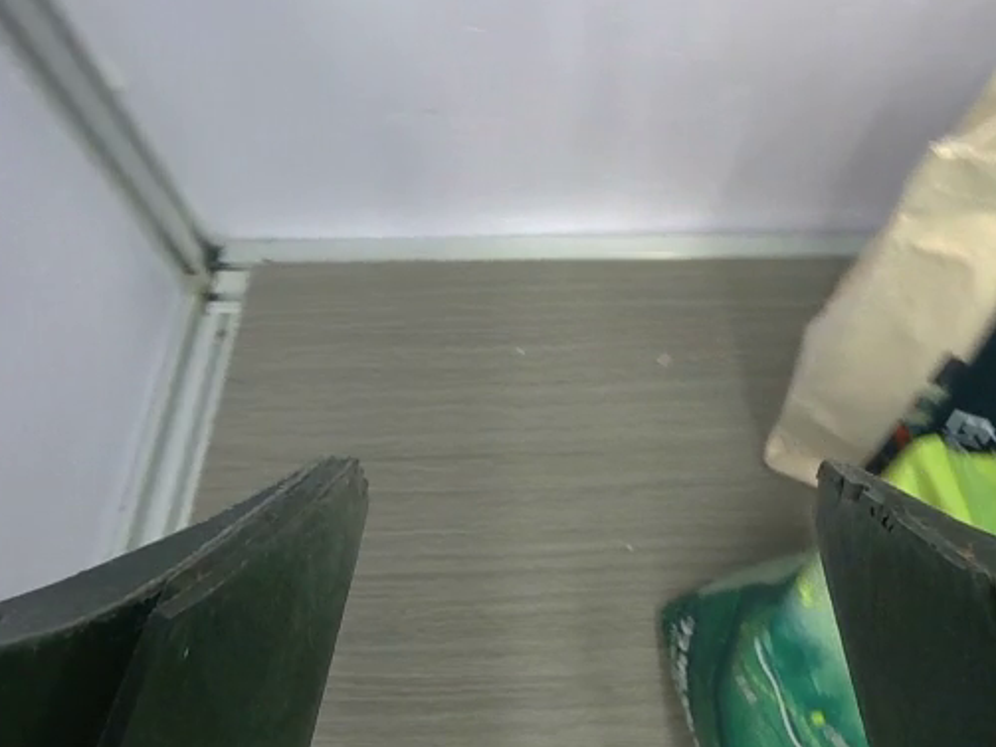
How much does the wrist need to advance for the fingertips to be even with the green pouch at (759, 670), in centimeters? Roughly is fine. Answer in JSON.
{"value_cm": 4}
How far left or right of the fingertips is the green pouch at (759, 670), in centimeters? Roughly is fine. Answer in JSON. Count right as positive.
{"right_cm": 7}
